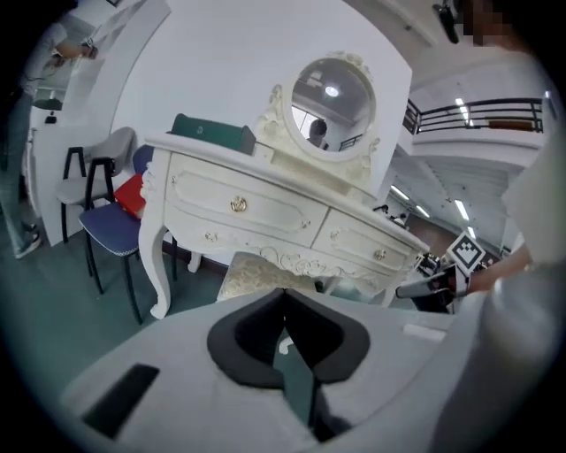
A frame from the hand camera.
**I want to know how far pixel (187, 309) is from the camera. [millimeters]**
569

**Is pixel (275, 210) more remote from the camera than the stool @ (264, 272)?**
No

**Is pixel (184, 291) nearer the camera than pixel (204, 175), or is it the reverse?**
pixel (204, 175)

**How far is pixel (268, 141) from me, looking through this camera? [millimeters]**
568

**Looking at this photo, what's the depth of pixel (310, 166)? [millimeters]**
554

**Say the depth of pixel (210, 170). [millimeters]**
247

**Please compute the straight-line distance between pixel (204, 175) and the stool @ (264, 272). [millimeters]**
378

